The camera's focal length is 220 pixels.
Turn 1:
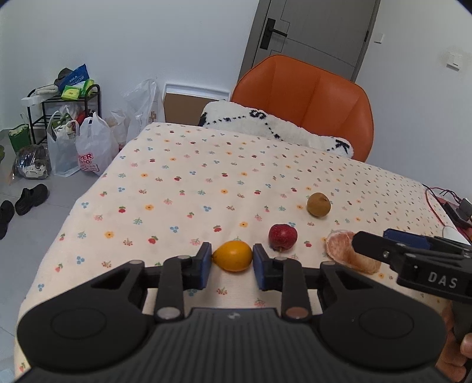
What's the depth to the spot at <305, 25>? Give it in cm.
109.5
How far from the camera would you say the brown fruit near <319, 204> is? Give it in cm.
22.6
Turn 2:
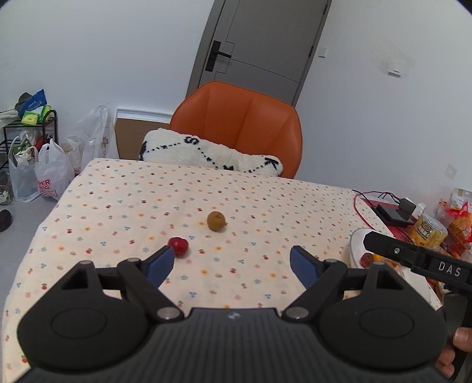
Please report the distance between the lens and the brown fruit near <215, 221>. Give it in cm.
30.0
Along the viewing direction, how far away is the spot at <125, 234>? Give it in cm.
25.0
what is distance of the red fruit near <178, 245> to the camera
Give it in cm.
24.2
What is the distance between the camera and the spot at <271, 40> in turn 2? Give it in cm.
131.2
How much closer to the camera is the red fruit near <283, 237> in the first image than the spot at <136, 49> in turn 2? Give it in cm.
94.8
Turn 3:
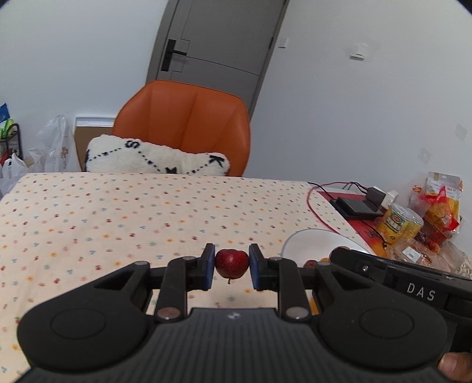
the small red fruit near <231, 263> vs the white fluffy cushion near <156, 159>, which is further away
white fluffy cushion
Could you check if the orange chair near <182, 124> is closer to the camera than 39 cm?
No.
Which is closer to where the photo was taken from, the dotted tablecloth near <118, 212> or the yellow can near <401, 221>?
dotted tablecloth
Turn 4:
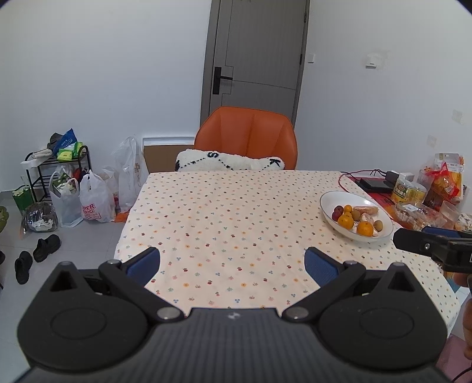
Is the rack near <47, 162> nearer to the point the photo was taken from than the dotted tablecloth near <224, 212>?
No.
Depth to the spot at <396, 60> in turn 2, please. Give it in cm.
77.2
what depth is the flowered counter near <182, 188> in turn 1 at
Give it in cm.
22.0
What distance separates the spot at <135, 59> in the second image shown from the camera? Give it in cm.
116.2
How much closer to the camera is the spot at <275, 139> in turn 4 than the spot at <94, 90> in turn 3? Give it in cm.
17.2
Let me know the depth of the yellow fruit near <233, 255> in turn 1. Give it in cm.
15.2
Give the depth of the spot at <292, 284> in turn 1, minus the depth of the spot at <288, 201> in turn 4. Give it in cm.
-48.6
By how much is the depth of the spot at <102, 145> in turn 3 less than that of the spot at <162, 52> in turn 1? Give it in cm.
58.4
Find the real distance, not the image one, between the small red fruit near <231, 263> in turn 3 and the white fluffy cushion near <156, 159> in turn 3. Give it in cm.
57.4
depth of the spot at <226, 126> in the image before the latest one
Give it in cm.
69.7
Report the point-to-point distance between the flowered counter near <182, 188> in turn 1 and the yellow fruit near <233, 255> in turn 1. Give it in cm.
9.8
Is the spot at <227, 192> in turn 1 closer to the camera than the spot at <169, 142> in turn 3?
Yes.
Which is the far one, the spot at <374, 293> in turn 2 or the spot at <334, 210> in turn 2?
spot at <334, 210> in turn 2
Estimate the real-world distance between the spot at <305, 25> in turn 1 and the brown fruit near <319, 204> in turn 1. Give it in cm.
151.9
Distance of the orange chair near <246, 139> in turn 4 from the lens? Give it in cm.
102.3
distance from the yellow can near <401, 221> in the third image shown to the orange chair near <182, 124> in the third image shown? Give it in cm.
73.0
